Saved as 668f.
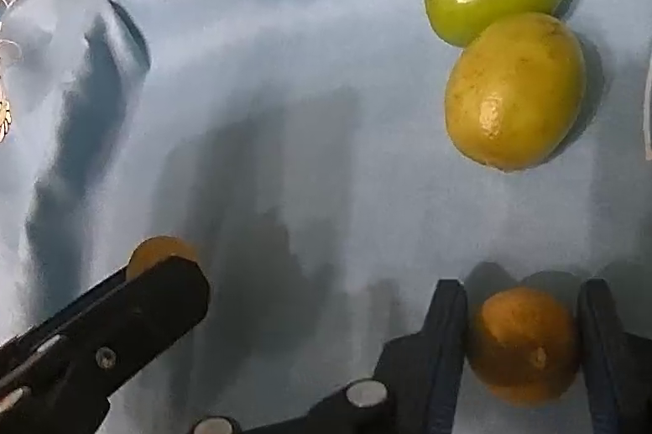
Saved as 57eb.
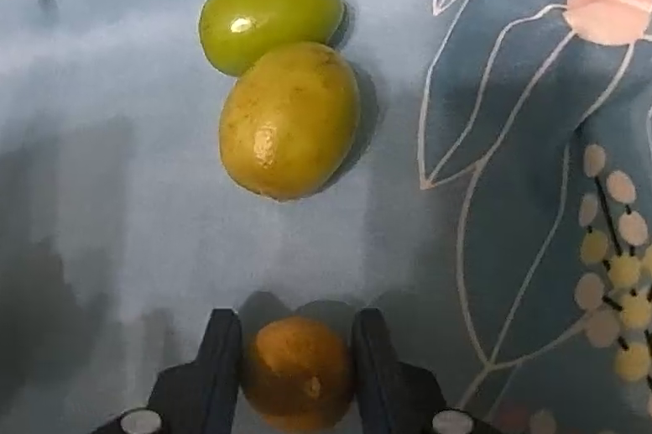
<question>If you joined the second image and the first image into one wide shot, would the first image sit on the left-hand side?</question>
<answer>Yes</answer>
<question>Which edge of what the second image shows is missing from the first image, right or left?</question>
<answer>Right</answer>
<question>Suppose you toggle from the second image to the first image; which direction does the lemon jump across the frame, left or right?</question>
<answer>Right</answer>
